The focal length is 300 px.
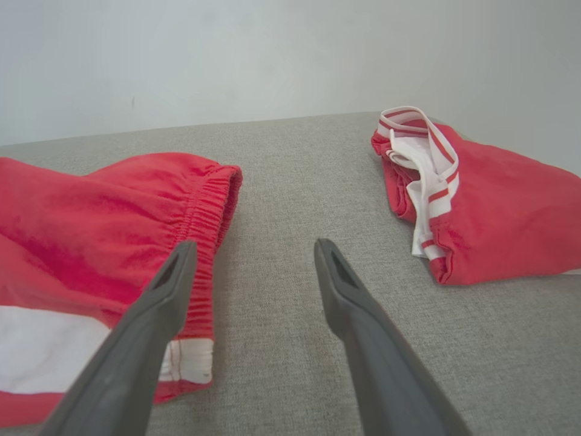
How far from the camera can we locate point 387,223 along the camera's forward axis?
220 millimetres

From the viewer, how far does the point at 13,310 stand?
5.11 inches

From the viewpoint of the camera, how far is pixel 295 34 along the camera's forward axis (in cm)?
52.6

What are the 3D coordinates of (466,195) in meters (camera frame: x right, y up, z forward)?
(0.116, 0.014, 0.205)

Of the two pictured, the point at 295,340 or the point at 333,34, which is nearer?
the point at 295,340

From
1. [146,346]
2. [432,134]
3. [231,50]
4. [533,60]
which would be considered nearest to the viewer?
[146,346]

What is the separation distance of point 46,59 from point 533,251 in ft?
2.28

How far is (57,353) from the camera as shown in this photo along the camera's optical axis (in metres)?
0.12

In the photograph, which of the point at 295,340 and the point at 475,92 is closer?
the point at 295,340

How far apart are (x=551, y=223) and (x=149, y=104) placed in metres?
0.59

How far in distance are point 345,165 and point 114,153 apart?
0.790ft

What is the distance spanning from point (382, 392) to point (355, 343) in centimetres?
1.4

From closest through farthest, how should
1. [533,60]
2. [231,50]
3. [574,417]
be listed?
[574,417]
[231,50]
[533,60]

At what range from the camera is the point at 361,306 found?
0.08 m

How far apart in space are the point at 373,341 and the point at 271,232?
0.466 ft

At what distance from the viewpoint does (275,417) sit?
0.400ft

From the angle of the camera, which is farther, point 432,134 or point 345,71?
point 345,71

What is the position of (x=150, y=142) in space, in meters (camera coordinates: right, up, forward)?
(-0.159, 0.086, 0.331)

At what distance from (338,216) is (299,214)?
0.094 feet

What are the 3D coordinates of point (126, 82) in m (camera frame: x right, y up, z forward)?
(-0.290, 0.241, 0.517)

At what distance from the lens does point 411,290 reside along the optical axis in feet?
0.58

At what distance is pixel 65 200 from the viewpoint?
0.15 m

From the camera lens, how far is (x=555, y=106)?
0.68 metres
